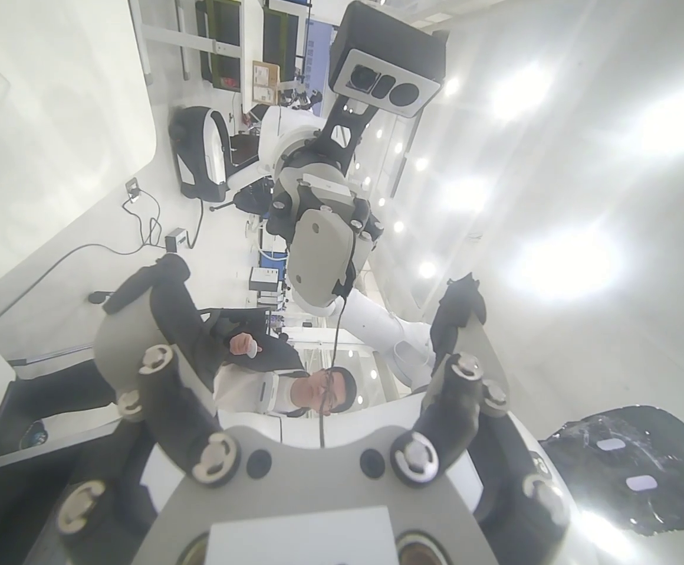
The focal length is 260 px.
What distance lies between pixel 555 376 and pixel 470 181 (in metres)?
3.09

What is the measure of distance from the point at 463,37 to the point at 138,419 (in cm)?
668.6

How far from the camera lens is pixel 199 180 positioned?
2.03 metres

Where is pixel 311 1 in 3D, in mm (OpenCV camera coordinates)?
(-528, -4608, 4159)

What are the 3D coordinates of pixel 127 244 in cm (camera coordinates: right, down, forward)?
(-124.4, -22.4, 142.1)

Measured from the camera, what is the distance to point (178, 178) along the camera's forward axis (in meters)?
1.99

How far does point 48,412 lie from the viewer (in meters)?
0.61

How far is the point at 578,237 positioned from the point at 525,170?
3.885 ft

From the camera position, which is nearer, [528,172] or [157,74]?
[157,74]

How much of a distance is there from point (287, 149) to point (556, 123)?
488.1cm

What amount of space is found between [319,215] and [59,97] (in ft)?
1.10

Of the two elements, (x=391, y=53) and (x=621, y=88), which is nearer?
(x=391, y=53)

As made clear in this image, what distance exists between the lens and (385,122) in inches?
234.90

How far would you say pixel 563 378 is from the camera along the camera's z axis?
359.3 centimetres

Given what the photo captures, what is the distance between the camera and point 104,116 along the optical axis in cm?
31.0

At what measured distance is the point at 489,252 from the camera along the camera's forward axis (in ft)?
14.25

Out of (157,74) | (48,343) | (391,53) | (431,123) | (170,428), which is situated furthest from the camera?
(431,123)

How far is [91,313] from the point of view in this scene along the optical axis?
1.19 m

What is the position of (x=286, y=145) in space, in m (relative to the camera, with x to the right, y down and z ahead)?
(-0.055, -0.132, 0.245)

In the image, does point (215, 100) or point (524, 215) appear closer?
point (215, 100)

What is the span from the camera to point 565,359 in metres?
3.58

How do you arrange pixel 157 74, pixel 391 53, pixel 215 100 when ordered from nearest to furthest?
pixel 391 53 < pixel 157 74 < pixel 215 100

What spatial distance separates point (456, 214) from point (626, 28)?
2613 mm
